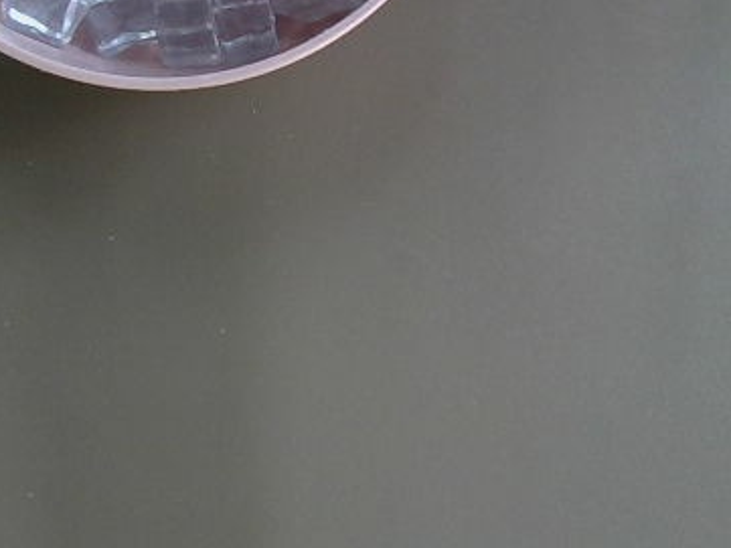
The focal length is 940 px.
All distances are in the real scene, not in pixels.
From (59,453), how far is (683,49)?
0.962 ft

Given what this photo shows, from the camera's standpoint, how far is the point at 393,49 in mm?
365

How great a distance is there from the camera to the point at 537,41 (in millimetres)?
364

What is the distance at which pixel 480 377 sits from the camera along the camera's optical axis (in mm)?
372

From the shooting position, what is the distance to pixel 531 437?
1.225ft

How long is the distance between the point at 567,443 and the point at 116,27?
0.231 meters

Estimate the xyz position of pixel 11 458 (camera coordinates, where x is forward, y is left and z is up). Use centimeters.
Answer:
(37.5, 14.2, -7.4)

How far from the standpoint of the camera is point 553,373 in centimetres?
37.2

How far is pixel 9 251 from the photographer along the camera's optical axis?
14.56 inches

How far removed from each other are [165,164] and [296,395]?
105mm

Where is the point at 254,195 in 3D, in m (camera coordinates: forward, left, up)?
(0.368, 0.044, 0.031)

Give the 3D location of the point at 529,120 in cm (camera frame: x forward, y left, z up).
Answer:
(36.6, -6.4, 6.0)

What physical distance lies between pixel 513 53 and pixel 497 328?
108 mm

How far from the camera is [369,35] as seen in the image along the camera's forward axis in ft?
1.195

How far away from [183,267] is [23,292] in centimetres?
6.5

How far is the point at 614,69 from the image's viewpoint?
36.5 cm

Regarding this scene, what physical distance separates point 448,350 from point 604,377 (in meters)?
0.062

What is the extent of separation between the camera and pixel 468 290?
1.214ft
